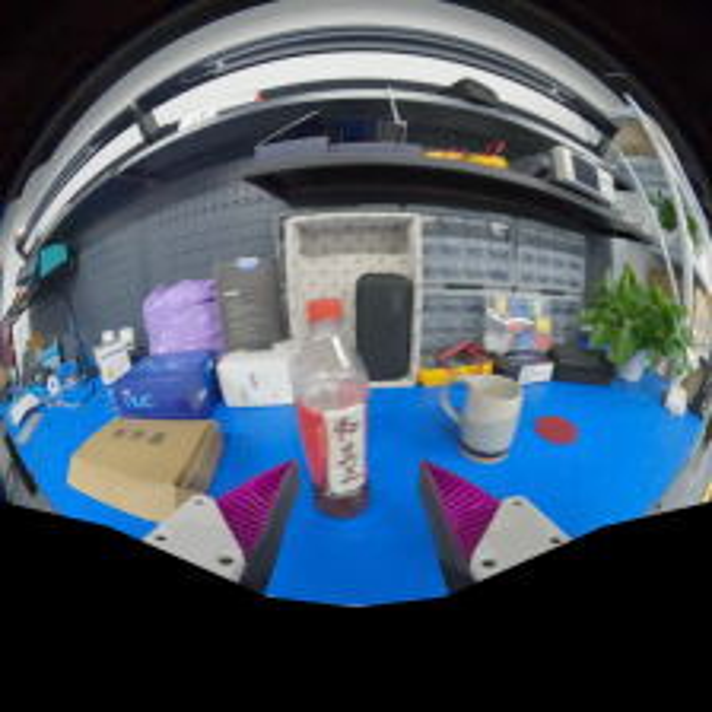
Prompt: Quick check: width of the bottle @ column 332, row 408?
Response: 5.8 cm

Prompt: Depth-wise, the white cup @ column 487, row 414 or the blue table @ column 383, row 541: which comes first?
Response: the blue table

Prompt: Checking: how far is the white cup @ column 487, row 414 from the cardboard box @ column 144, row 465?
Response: 42.9 cm

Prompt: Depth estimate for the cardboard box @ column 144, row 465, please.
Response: 23.5 cm

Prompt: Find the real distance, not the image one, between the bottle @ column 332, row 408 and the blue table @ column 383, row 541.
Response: 15.8 cm

